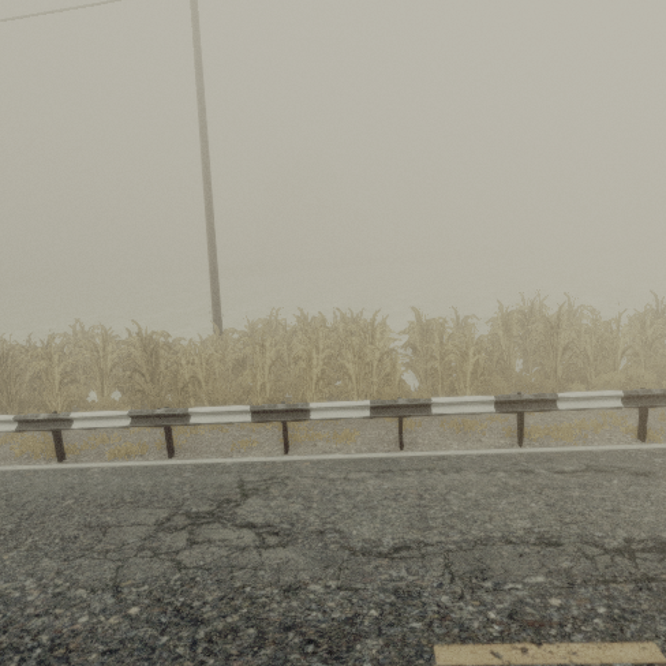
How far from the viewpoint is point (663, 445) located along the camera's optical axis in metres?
6.74

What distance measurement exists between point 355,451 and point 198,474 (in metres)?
2.56

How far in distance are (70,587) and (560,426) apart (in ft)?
25.4

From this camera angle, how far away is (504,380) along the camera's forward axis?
10.3 metres

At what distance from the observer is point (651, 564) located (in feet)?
14.0

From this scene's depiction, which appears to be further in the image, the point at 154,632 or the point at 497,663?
the point at 154,632

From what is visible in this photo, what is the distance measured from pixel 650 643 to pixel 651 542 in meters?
1.41

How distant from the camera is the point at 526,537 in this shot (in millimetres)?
4810

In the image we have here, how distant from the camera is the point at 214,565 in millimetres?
4774

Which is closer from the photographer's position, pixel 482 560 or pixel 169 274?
pixel 482 560

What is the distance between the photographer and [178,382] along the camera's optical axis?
31.3ft

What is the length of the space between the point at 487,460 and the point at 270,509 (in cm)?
332

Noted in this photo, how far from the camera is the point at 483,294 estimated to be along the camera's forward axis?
101 feet

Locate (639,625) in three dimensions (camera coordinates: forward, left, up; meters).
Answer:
(3.63, -2.58, -2.46)

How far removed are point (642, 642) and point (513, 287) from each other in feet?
109

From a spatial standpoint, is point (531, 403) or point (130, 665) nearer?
point (130, 665)

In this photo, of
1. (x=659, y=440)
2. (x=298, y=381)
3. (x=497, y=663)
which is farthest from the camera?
(x=298, y=381)

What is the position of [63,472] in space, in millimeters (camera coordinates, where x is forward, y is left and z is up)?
(7300, 4336, -2250)

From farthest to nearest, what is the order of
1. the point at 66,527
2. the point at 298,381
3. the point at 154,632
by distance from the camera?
the point at 298,381 → the point at 66,527 → the point at 154,632

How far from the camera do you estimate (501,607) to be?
12.9 ft

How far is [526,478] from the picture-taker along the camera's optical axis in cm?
604

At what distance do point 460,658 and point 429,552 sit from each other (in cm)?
124
